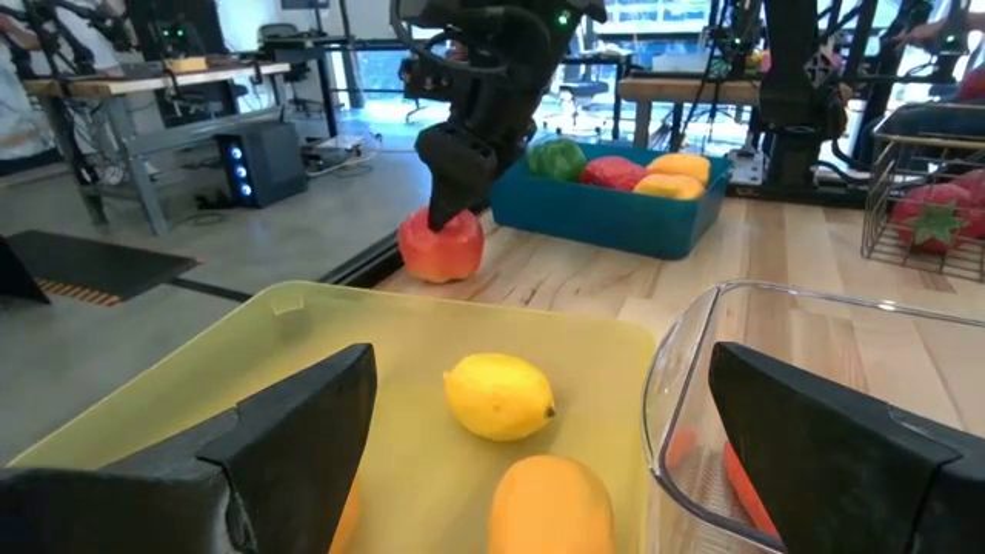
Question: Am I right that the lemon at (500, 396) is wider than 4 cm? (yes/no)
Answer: Yes.

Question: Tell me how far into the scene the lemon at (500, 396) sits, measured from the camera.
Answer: The camera is 273 mm from the lemon at (500, 396).

